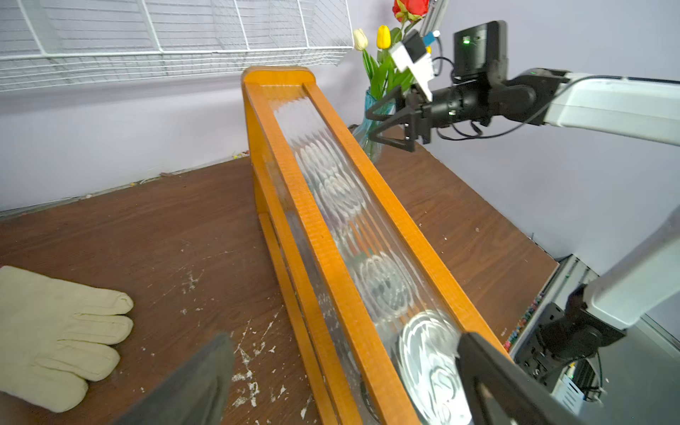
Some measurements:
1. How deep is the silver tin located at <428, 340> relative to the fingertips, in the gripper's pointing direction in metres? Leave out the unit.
0.059
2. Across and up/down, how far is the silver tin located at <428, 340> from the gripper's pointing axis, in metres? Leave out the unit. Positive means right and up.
[+0.066, -0.079]
